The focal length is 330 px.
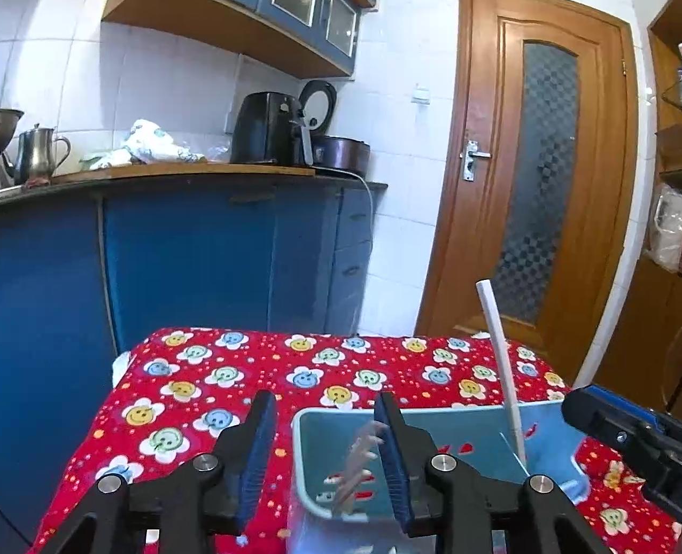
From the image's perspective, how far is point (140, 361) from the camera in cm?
31.1

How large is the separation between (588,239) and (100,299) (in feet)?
5.324

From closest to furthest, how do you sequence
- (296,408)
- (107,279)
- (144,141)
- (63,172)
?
1. (296,408)
2. (107,279)
3. (144,141)
4. (63,172)

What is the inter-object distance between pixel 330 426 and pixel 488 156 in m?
1.376

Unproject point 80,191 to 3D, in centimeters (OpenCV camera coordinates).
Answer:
(-37.7, -13.9, 36.2)

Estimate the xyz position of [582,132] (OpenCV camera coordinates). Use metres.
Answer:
(1.022, -0.647, 1.025)

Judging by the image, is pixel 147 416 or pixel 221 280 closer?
pixel 147 416

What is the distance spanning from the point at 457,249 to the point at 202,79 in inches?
49.20

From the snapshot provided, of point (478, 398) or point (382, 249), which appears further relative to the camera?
point (382, 249)

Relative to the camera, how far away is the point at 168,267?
0.564 m

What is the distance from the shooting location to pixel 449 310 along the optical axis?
144.9cm

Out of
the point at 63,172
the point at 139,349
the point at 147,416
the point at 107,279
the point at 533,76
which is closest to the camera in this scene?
the point at 147,416

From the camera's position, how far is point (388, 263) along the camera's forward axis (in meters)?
1.559

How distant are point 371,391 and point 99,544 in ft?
1.032

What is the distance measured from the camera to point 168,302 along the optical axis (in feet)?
1.896

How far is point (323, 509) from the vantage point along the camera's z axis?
93mm

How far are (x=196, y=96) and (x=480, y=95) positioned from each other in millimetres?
1129

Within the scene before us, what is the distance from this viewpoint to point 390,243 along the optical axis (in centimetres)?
153.4

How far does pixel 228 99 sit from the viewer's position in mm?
1144

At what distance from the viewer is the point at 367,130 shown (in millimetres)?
1450

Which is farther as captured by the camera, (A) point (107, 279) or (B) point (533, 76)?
(B) point (533, 76)

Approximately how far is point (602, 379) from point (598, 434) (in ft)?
4.698

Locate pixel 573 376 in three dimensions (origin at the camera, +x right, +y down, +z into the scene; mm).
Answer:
(1122, 436, 1243)
